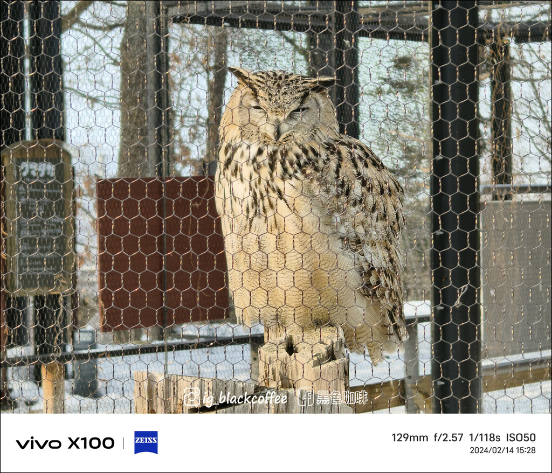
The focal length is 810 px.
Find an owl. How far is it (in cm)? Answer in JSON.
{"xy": [308, 216], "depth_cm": 153.0}
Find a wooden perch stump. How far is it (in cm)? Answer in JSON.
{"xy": [275, 388], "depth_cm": 136.8}
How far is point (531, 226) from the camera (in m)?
1.870
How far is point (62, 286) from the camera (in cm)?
170.7
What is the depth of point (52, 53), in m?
1.681
